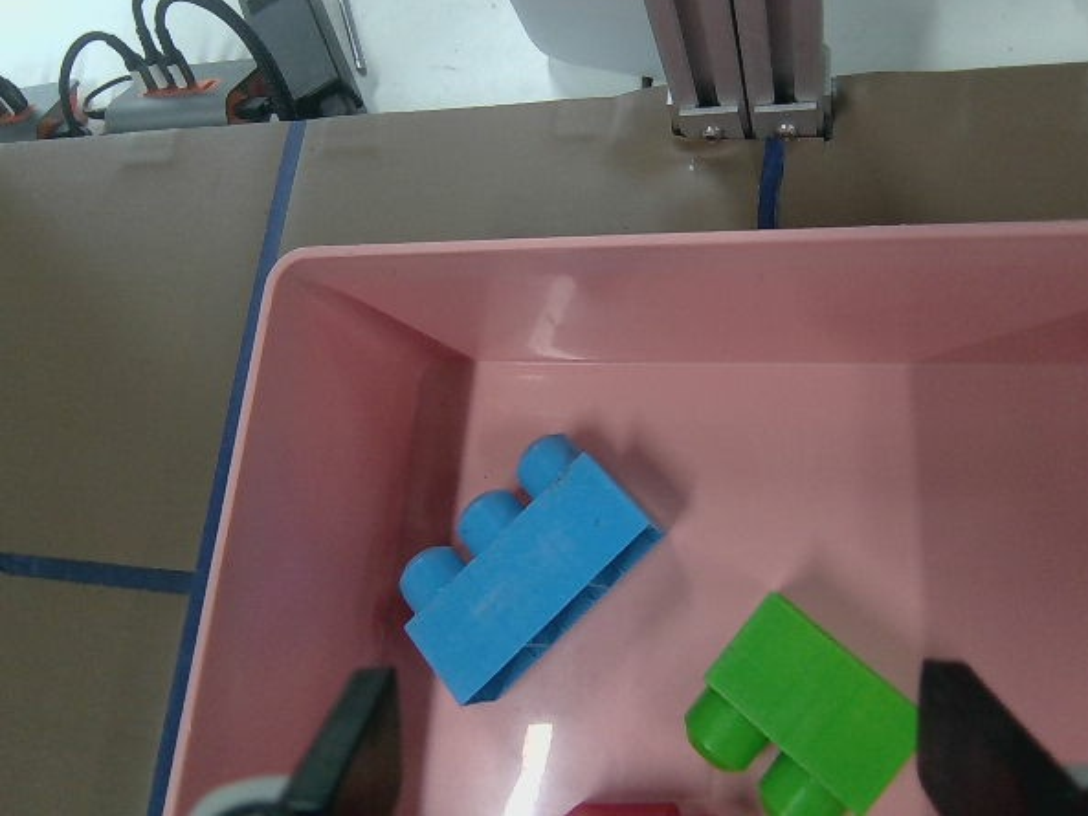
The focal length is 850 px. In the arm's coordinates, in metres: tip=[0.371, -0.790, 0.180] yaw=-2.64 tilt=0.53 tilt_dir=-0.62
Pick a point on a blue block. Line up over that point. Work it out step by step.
Blue block: pixel (532, 569)
Where the gripper would land: (731, 688)
Error right in the image ≈ -0.068 m
Error up in the image ≈ 0.042 m
Image right, in the arm's axes = (cos(yaw), sin(yaw)) = (cos(-2.64), sin(-2.64)) = (-0.877, -0.481)
Image up, in the arm's axes = (-sin(yaw), cos(yaw)) = (0.481, -0.877)
Move = error right · image right + error up · image up = -0.068 · (-0.877, -0.481) + 0.042 · (0.481, -0.877) = (0.080, -0.004) m
Target = tip + move = (0.371, -0.790) + (0.080, -0.004) = (0.451, -0.794) m
Length of the move = √(0.080² + (-0.004)²) = 0.080 m
Lined up already (within 0.02 m)? 0.080 ≥ 0.02, so no
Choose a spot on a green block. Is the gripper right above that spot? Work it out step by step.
Green block: pixel (808, 706)
Where the gripper would land: (731, 688)
Error right in the image ≈ 0.024 m
Error up in the image ≈ -0.006 m
Image right, in the arm's axes = (cos(yaw), sin(yaw)) = (cos(-2.64), sin(-2.64)) = (-0.877, -0.481)
Image up, in the arm's axes = (-sin(yaw), cos(yaw)) = (0.481, -0.877)
Move = error right · image right + error up · image up = 0.024 · (-0.877, -0.481) + (-0.006) · (0.481, -0.877) = (-0.024, -0.006) m
Target = tip + move = (0.371, -0.790) + (-0.024, -0.006) = (0.347, -0.796) m
Length of the move = √((-0.024)² + (-0.006)²) = 0.025 m
Lined up (within 0.02 m)? 0.025 ≥ 0.02, so no
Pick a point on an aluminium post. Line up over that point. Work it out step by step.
Aluminium post: pixel (745, 26)
Where the gripper would land: (731, 688)
Error right in the image ≈ 0.027 m
Error up in the image ≈ 0.222 m
Image right, in the arm's axes = (cos(yaw), sin(yaw)) = (cos(-2.64), sin(-2.64)) = (-0.877, -0.481)
Image up, in the arm's axes = (-sin(yaw), cos(yaw)) = (0.481, -0.877)
Move = error right · image right + error up · image up = 0.027 · (-0.877, -0.481) + 0.222 · (0.481, -0.877) = (0.083, -0.208) m
Target = tip + move = (0.371, -0.790) + (0.083, -0.208) = (0.454, -0.998) m
Length of the move = √(0.083² + (-0.208)²) = 0.224 m
Lined up already (within 0.02 m)? 0.224 ≥ 0.02, so no
